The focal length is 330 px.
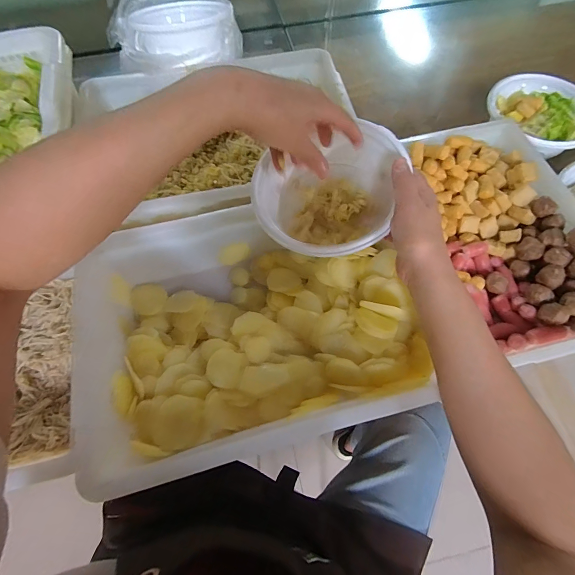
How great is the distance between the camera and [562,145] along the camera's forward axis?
514mm

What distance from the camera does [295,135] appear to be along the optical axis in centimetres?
28.6

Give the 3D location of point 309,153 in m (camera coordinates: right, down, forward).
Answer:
(0.021, -0.127, 0.312)

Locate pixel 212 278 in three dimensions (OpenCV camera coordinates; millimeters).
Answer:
(-111, -13, 489)

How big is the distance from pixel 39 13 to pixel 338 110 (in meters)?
0.989

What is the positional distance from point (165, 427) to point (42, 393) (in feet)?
0.587

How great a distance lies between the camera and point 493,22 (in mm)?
756

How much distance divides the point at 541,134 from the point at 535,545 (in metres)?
0.566

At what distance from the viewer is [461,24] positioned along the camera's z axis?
769 mm

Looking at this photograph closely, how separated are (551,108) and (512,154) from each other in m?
0.161

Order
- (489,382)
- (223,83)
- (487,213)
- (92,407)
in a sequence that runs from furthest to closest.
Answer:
1. (487,213)
2. (92,407)
3. (489,382)
4. (223,83)

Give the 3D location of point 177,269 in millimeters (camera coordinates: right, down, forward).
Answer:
(-154, -25, 465)

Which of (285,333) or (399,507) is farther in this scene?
(399,507)

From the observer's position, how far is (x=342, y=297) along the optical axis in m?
0.431

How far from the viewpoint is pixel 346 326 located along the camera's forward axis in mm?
406

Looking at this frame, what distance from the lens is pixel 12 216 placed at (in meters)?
0.198

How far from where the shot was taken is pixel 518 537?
0.261 m

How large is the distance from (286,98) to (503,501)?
361 millimetres

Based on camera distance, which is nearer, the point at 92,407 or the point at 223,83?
the point at 223,83

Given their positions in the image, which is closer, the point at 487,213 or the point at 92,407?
the point at 92,407

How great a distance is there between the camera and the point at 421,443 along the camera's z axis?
0.553 m

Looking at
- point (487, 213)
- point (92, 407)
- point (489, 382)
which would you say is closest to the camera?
point (489, 382)

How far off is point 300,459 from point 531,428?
3.145ft
